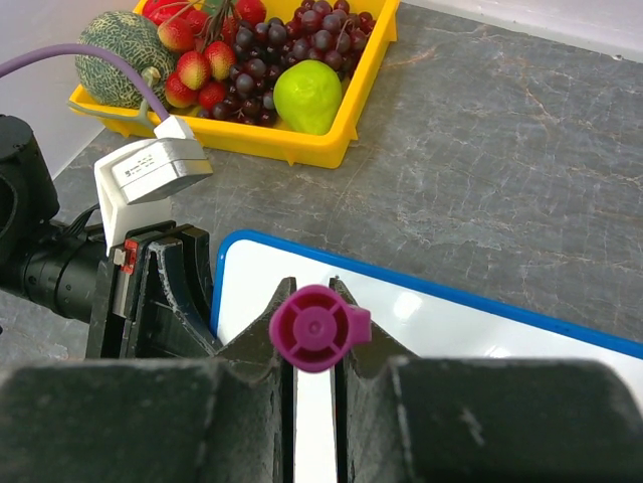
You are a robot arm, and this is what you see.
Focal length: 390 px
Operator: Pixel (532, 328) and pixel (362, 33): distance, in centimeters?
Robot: Approximately 37.0 centimeters.
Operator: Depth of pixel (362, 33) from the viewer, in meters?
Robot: Approximately 0.429 meters.
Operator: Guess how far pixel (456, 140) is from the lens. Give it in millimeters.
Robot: Approximately 400 millimeters.
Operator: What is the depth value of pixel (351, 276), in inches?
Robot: Approximately 8.3 inches.
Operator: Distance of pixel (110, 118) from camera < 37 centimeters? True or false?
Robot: False.
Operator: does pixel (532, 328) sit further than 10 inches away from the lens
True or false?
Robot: False.
